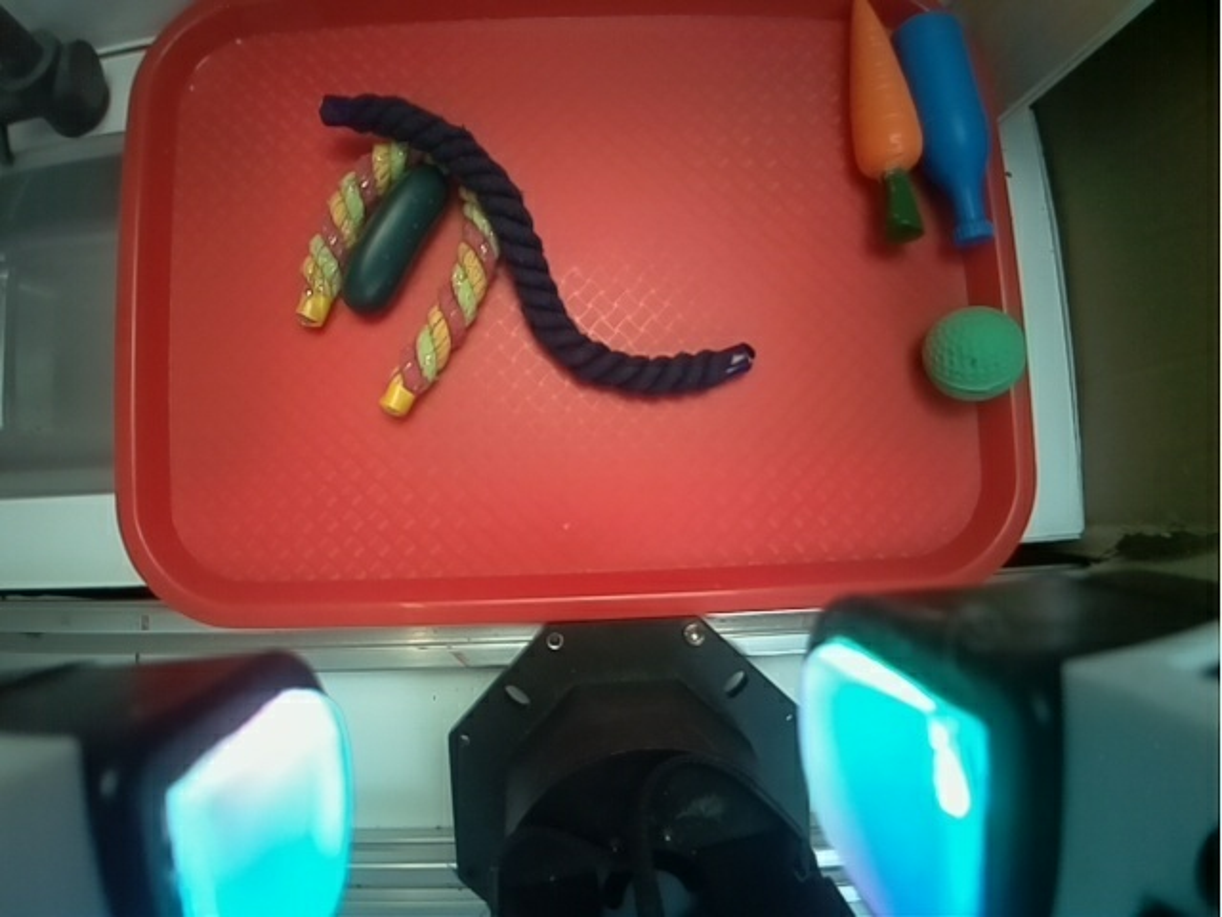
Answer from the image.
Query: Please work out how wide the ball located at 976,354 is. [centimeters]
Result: around 4.1 centimeters
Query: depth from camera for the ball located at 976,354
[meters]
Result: around 0.252 meters
